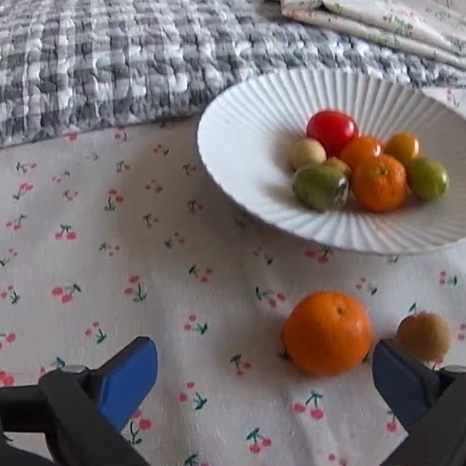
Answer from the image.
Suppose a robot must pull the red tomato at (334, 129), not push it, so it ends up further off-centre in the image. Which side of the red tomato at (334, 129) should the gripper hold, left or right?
Right

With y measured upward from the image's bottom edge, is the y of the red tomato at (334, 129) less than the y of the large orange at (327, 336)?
No

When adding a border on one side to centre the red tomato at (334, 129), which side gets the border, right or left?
Right

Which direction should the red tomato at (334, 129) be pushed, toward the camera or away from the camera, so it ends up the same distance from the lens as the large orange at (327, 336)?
Toward the camera

